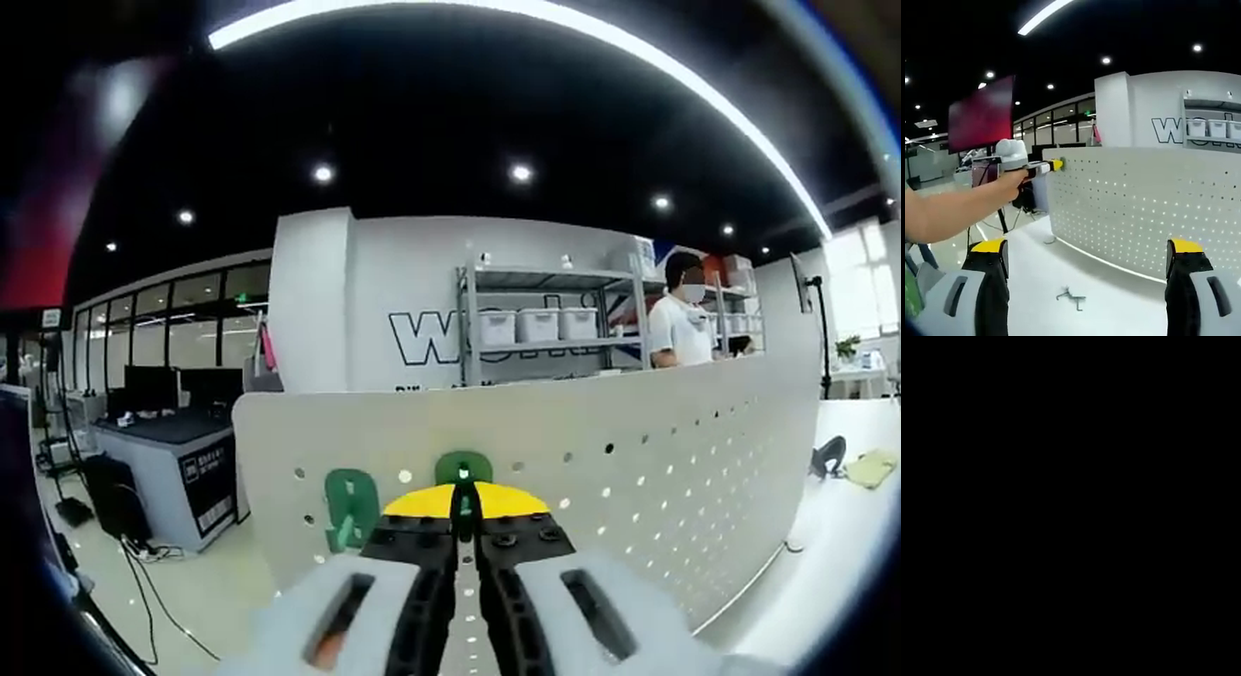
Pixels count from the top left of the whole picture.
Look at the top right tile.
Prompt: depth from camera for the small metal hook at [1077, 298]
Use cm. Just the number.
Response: 27.4

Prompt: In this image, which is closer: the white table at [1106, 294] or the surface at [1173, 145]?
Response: white table at [1106, 294]

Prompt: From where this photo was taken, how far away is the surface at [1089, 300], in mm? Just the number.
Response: 267

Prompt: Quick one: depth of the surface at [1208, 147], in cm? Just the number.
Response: 166.7

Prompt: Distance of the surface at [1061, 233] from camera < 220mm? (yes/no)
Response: No.

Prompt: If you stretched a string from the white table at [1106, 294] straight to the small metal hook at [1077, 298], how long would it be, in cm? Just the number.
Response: 7.9

